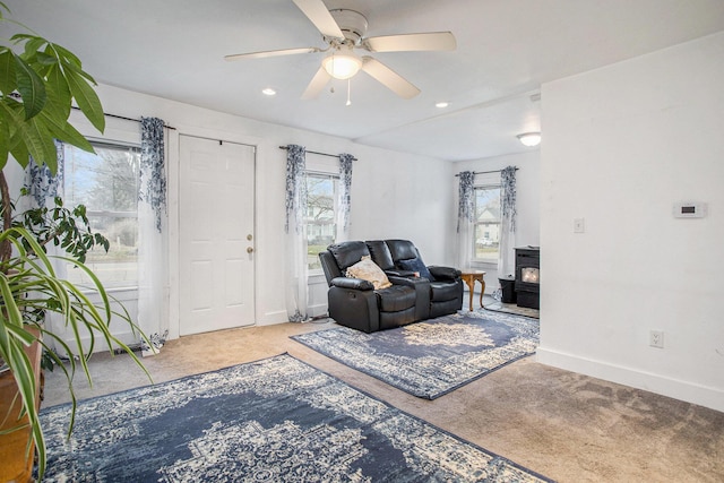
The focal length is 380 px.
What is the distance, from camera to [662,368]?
2.77 metres

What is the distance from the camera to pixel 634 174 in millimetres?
2893

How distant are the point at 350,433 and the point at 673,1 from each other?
9.99 feet

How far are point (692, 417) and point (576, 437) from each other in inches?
35.2

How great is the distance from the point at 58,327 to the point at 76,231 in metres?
1.20

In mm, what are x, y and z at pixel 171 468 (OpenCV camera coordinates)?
(-921, 1099, 1850)

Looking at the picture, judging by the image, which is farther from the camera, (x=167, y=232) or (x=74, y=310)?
(x=167, y=232)

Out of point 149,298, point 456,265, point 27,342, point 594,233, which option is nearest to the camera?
point 27,342

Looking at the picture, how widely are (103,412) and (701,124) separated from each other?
14.3 ft

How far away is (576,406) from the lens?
2.56m

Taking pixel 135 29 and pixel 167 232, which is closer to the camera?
pixel 135 29

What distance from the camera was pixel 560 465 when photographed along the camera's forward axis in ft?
6.29

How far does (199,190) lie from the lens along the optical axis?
4.21 meters

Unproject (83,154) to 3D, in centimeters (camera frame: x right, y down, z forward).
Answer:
(-266, -83, 364)

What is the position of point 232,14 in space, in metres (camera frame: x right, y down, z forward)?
(-0.79, -1.39, 2.34)

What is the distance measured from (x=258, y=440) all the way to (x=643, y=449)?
6.84 feet

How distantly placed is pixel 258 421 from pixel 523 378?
6.69ft

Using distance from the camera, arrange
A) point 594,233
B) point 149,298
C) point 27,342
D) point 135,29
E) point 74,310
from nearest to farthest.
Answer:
1. point 27,342
2. point 74,310
3. point 135,29
4. point 594,233
5. point 149,298

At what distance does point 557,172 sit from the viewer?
3.31m

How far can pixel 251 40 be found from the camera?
2666 mm

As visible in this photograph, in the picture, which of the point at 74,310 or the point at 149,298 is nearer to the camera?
the point at 74,310

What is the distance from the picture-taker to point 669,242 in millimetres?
2736

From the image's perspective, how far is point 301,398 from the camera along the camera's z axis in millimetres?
2609
